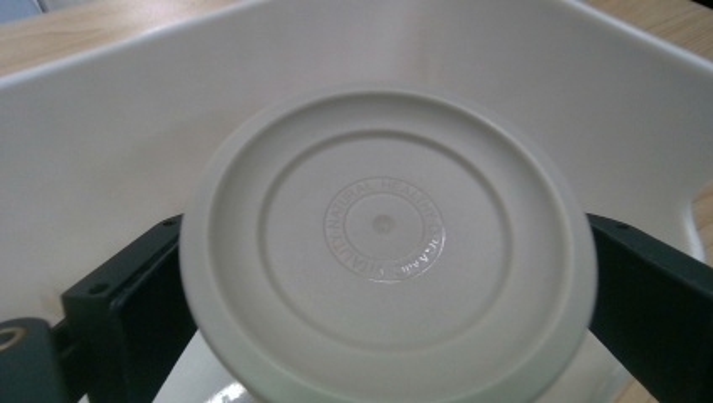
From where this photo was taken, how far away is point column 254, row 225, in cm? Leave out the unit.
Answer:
7.4
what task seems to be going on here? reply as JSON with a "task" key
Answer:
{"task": "gripping a round off-white object over or in a white tray"}
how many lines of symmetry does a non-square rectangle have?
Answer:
It has two, each running through the midpoints of opposite sides.
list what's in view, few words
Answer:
round off-white lid-like object, white tray, black gripper jaws, wood surface
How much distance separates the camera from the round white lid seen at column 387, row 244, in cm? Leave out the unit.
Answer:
7.4
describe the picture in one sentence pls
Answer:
A close-up of a round off-white object with a ring of embossed lettering, between two black gripper jaws, with a white tray on a wood-look surface behind it.
